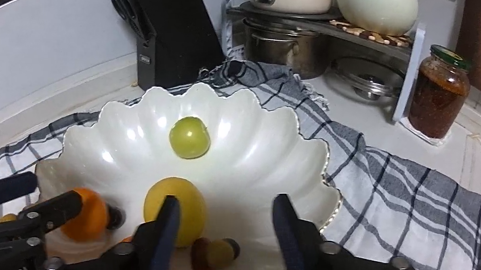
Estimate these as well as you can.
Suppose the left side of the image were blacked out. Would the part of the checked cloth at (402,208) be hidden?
no
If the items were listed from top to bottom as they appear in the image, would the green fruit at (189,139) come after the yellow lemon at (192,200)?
no
